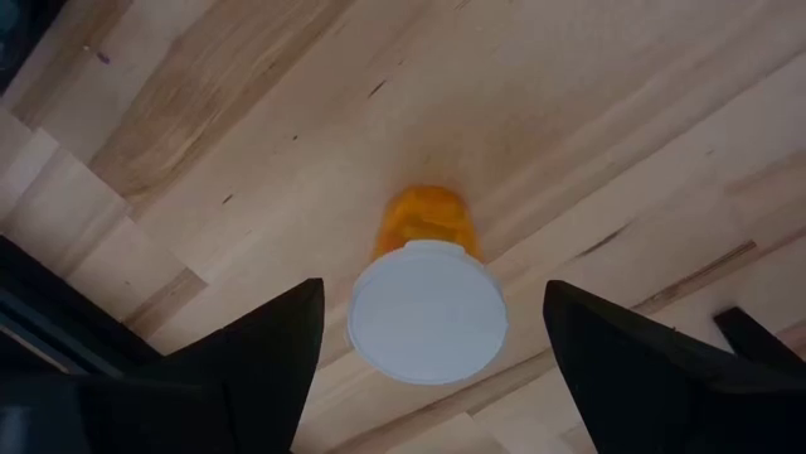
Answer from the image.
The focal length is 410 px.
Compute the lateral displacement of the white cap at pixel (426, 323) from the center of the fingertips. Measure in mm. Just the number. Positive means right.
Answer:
-5
